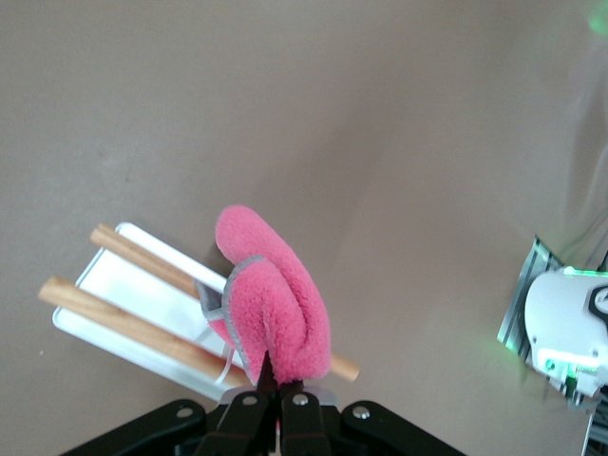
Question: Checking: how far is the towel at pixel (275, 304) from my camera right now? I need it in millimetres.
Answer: 156

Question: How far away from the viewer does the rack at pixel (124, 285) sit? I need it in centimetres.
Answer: 33.9

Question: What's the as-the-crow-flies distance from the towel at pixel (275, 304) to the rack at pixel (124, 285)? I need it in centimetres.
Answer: 24.1

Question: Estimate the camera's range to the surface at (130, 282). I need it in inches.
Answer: 13.4

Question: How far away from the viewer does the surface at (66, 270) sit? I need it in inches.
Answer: 12.7

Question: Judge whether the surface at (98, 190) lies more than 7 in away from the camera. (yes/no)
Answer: Yes.

